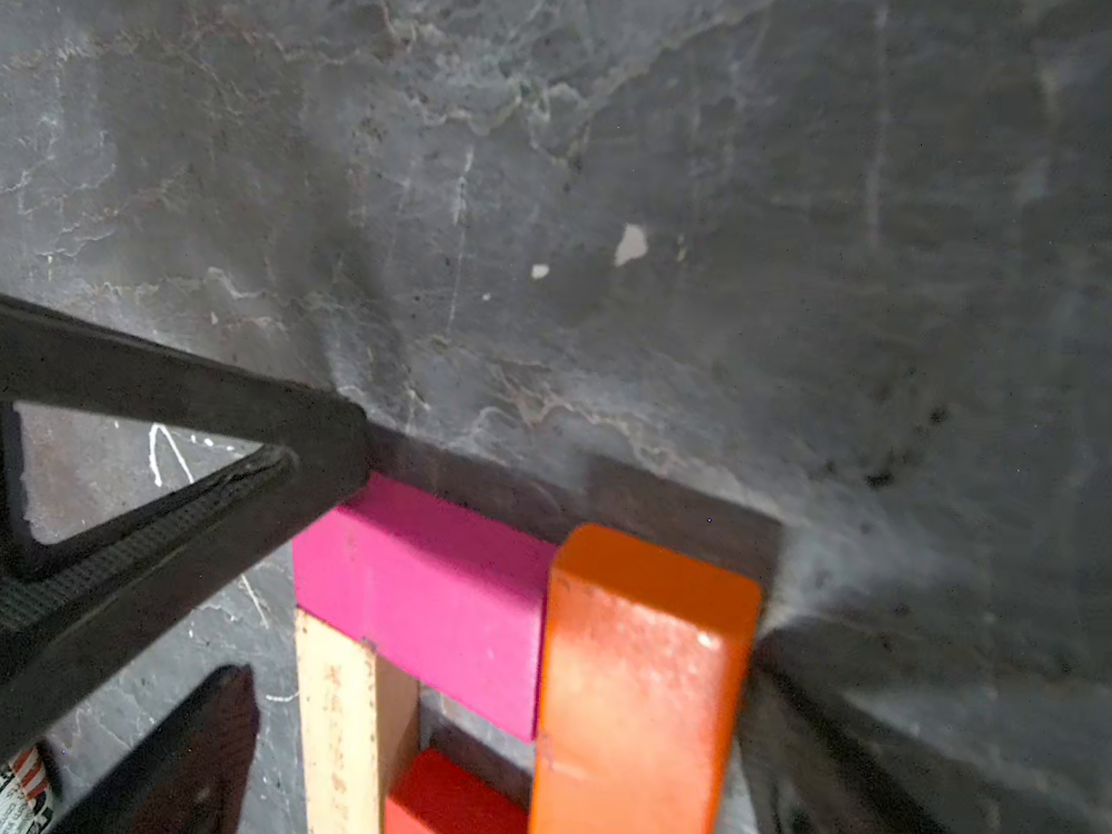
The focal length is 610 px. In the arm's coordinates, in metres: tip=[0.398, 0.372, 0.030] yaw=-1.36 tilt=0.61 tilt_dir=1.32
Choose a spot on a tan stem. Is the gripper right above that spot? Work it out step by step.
Tan stem: pixel (333, 747)
Spot straight below the gripper: (528, 674)
Error right in the image ≈ -0.052 m
Error up in the image ≈ -0.040 m
Image right, in the arm's axes = (cos(yaw), sin(yaw)) = (cos(-1.36), sin(-1.36)) = (0.209, -0.978)
Image up, in the arm's axes = (-sin(yaw), cos(yaw)) = (0.978, 0.209)
Move = error right × image right + error up × image up = -0.052 × (0.209, -0.978) + (-0.040) × (0.978, 0.209) = (-0.050, 0.042) m
Goal = tip + move = (0.398, 0.372) + (-0.050, 0.042) = (0.348, 0.414) m
Length of the move = √((-0.050)² + 0.042²) = 0.065 m
Lined up (within 0.02 m)? 0.065 ≥ 0.02, so no
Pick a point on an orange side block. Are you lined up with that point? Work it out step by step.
Orange side block: pixel (639, 679)
Spot straight below the gripper: (528, 674)
Error right in the image ≈ 0.019 m
Error up in the image ≈ 0.006 m
Image right, in the arm's axes = (cos(yaw), sin(yaw)) = (cos(-1.36), sin(-1.36)) = (0.209, -0.978)
Image up, in the arm's axes = (-sin(yaw), cos(yaw)) = (0.978, 0.209)
Move = error right × image right + error up × image up = 0.019 × (0.209, -0.978) + 0.006 × (0.978, 0.209) = (0.010, -0.017) m
Goal = tip + move = (0.398, 0.372) + (0.010, -0.017) = (0.408, 0.355) m
Length of the move = √(0.010² + (-0.017)²) = 0.01972 m
Lined up (within 0.02 m)? 0.01972 < 0.02, so yes
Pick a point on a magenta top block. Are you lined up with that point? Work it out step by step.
Magenta top block: pixel (421, 587)
Spot straight below the gripper: (528, 674)
Error right in the image ≈ -0.022 m
Error up in the image ≈ 0.007 m
Image right, in the arm's axes = (cos(yaw), sin(yaw)) = (cos(-1.36), sin(-1.36)) = (0.209, -0.978)
Image up, in the arm's axes = (-sin(yaw), cos(yaw)) = (0.978, 0.209)
Move = error right × image right + error up × image up = -0.022 × (0.209, -0.978) + 0.007 × (0.978, 0.209) = (0.002, 0.023) m
Goal = tip + move = (0.398, 0.372) + (0.002, 0.023) = (0.400, 0.395) m
Length of the move = √(0.002² + 0.023²) = 0.023 m
Lined up (within 0.02 m)? 0.023 ≥ 0.02, so no
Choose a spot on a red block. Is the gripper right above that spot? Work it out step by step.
Red block: pixel (451, 820)
Spot straight below the gripper: (528, 674)
Error right in the image ≈ -0.022 m
Error up in the image ≈ -0.045 m
Image right, in the arm's axes = (cos(yaw), sin(yaw)) = (cos(-1.36), sin(-1.36)) = (0.209, -0.978)
Image up, in the arm's axes = (-sin(yaw), cos(yaw)) = (0.978, 0.209)
Move = error right × image right + error up × image up = -0.022 × (0.209, -0.978) + (-0.045) × (0.978, 0.209) = (-0.049, 0.012) m
Goal = tip + move = (0.398, 0.372) + (-0.049, 0.012) = (0.349, 0.384) m
Length of the move = √((-0.049)² + 0.012²) = 0.050 m
Lined up (within 0.02 m)? 0.050 ≥ 0.02, so no
